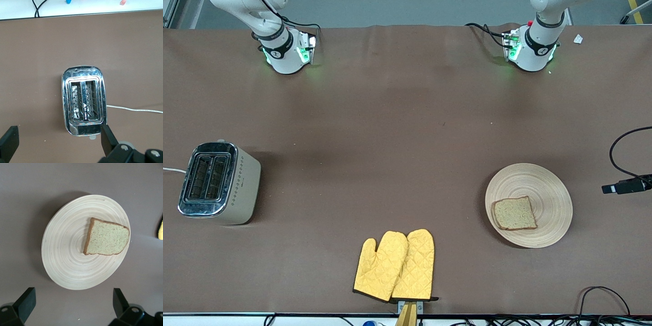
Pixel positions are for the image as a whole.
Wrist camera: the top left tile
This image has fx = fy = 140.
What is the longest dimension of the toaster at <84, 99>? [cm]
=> Probably 24.5 cm.
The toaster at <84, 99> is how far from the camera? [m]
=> Close to 0.492 m.
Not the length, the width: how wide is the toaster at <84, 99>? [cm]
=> It measures about 15.4 cm.
